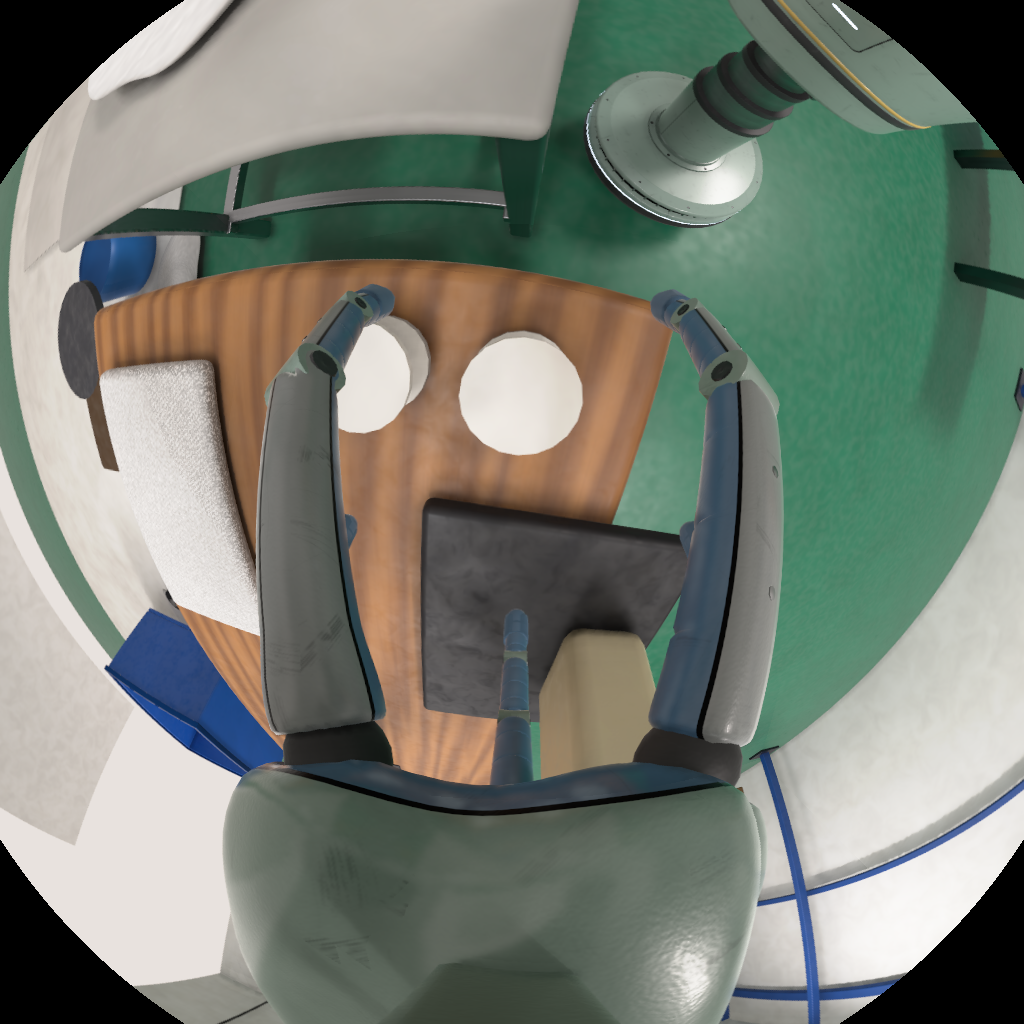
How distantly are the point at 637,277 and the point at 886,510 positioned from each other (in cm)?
184.1

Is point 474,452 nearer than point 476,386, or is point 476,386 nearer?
point 476,386

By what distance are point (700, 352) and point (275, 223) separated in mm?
1362

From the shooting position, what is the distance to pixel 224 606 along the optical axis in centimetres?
45.6

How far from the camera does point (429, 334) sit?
291 millimetres

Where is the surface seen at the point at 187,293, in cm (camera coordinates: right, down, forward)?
(-36.5, -24.6, 24.2)

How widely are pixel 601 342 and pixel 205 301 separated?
42.1 centimetres

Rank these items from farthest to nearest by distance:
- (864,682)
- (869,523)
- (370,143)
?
(864,682), (869,523), (370,143)

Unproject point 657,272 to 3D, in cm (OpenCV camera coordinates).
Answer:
(42.3, -69.6, 84.8)

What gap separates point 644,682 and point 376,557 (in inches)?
13.77

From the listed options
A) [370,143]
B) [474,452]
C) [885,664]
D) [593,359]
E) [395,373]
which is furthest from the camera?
[885,664]

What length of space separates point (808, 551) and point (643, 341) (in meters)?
1.771

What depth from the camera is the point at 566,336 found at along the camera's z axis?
29.0cm

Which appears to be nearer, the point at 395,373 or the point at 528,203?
the point at 395,373

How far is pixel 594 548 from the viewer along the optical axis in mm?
374

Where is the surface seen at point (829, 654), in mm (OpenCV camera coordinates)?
(2479, 1113, 1943)

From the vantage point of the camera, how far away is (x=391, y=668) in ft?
1.843

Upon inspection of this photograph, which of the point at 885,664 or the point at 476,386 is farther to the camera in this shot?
the point at 885,664

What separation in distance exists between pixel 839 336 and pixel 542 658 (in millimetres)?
1497

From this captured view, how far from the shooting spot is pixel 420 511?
39.0 cm

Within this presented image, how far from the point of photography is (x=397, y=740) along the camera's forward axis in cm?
75.3

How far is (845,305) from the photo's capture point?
0.787 metres

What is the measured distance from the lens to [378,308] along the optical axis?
0.111 metres
